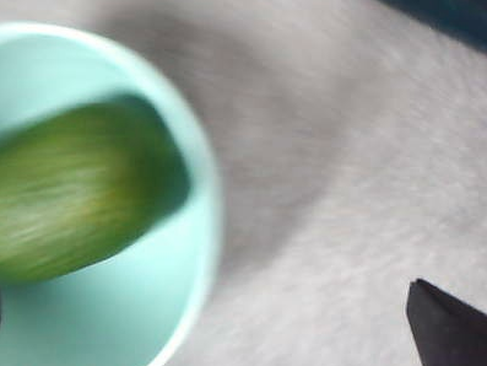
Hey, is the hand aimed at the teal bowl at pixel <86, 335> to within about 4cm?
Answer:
no
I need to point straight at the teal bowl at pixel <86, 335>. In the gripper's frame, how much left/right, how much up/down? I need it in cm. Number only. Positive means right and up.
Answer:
-4.3, -5.8
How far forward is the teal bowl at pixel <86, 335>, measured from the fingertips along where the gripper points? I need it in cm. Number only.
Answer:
6.1
